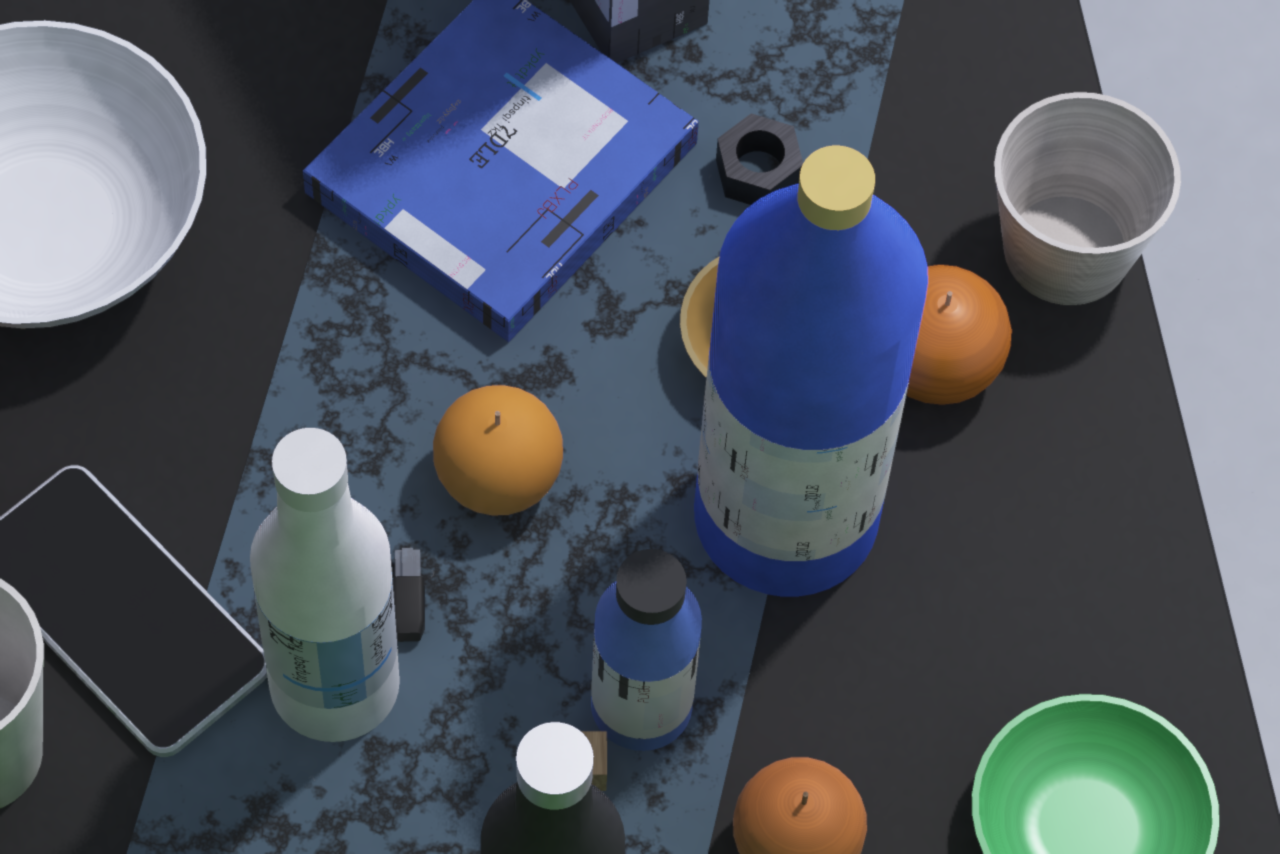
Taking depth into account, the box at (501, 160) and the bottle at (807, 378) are 0.32 meters apart.
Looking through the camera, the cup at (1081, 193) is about 1.82 meters away.
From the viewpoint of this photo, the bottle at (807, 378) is 1.53 meters away.
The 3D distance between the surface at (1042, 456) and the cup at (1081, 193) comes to 0.14 meters.
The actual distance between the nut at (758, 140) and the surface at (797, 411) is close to 0.30 meters.
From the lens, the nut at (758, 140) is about 1.83 meters away.
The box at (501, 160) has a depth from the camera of 1.80 meters.
